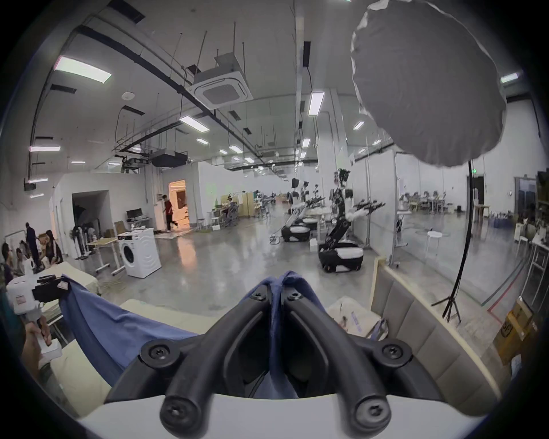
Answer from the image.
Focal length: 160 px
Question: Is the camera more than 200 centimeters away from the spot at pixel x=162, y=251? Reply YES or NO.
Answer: YES

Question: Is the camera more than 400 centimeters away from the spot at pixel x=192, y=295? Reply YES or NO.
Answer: NO

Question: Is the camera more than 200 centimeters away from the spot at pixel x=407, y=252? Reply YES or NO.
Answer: YES

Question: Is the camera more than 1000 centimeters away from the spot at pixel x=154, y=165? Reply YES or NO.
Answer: NO

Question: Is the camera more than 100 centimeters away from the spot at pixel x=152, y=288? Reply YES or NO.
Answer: YES

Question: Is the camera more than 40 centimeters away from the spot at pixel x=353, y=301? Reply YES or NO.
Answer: YES

